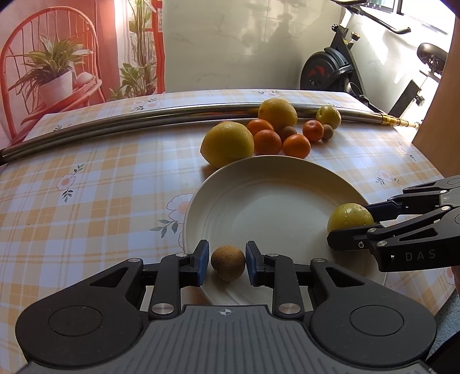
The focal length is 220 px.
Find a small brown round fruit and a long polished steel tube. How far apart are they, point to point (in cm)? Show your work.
Small brown round fruit: at (228, 262), depth ~ 14.0 cm
Long polished steel tube: at (115, 118), depth ~ 29.2 cm
Difference across the image ~ 24.2 cm
Depth difference = 29.2 - 14.0 = 15.2 cm
Distance = sqrt(difference across the image**2 + depth difference**2) = sqrt(24.2**2 + 15.2**2) = 28.6 cm
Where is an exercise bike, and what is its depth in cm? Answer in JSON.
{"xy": [339, 72], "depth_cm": 92.0}
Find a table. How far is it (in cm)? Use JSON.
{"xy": [86, 178], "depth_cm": 23.7}
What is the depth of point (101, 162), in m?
0.26
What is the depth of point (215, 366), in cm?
3.9
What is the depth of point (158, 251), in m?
0.18
